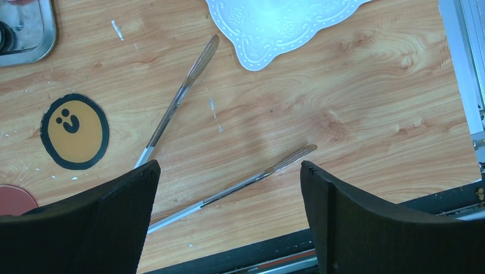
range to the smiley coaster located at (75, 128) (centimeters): 29.6
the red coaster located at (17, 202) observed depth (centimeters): 30.0
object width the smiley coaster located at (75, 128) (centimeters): 8.6
